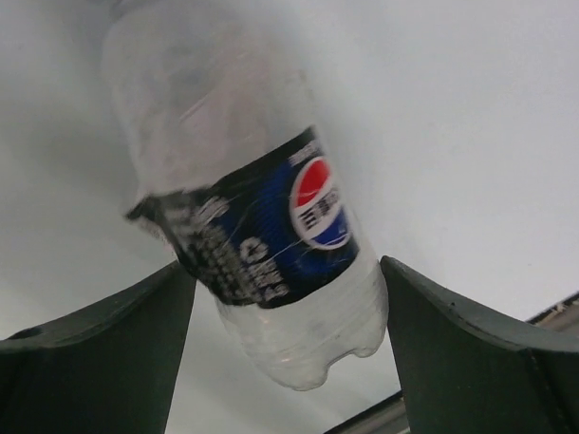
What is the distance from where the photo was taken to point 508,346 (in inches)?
2.49

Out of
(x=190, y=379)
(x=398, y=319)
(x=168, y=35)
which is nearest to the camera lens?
(x=168, y=35)

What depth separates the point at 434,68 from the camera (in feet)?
0.470

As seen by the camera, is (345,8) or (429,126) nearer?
(345,8)

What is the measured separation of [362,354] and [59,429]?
0.091 metres

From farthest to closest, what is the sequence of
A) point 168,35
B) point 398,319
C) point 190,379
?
point 190,379, point 398,319, point 168,35

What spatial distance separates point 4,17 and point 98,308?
10.7 cm

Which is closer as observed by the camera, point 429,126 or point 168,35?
point 168,35

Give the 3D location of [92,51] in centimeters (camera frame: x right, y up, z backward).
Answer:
(-7.0, 5.9, -13.2)

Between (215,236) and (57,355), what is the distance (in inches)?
1.78

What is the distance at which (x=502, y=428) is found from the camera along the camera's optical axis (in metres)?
0.066

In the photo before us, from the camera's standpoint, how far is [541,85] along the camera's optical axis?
0.490 ft

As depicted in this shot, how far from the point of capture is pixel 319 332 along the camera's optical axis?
112 mm

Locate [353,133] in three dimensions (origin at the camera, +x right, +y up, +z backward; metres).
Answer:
(0.026, 0.034, -0.151)

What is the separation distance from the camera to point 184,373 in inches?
7.83

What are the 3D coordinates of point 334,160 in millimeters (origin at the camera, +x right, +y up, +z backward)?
(19, 23, -156)

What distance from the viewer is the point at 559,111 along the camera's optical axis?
155mm

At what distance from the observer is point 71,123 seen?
0.141m

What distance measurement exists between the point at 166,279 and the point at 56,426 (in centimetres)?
5.4

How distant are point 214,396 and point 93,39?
18.4cm

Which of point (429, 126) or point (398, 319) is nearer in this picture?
point (398, 319)

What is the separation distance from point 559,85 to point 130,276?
202 mm

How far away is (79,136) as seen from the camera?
0.143 m
